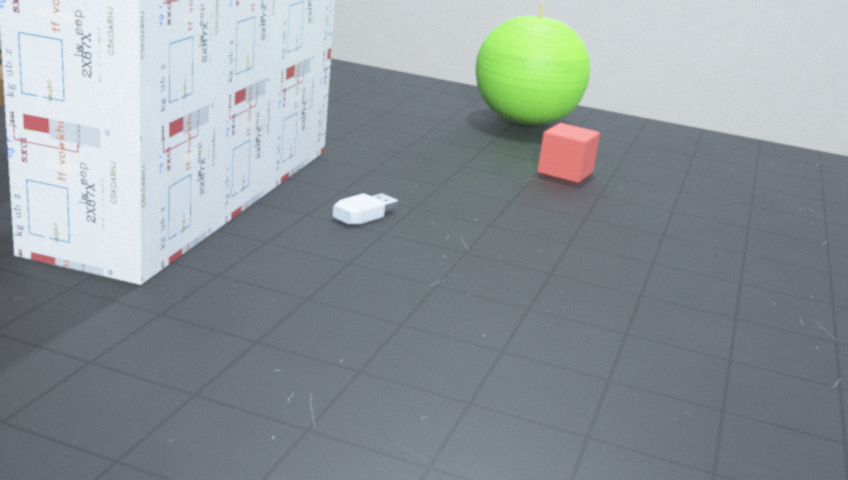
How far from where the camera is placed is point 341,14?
307.9 cm

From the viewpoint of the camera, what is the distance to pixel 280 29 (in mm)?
477

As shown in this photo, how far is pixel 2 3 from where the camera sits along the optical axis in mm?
363

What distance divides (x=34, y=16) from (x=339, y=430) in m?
0.20

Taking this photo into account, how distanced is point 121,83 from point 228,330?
0.333 feet

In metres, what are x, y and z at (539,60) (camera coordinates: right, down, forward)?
(0.077, -0.120, 0.640)

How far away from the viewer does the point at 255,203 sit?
48.9 cm

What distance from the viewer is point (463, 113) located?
0.70 m

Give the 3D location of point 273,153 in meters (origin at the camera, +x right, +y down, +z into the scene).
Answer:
(-0.079, -0.045, 0.500)

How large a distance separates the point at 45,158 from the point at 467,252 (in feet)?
0.63

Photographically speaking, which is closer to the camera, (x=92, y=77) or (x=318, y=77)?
(x=92, y=77)

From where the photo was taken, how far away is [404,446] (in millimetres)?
308

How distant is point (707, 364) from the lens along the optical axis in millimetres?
381

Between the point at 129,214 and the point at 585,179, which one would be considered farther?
the point at 585,179

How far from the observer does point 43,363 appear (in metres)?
0.33

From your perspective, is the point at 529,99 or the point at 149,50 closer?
the point at 149,50

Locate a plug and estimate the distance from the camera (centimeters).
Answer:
[363,208], 47.6 centimeters

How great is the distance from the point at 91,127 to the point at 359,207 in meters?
0.14
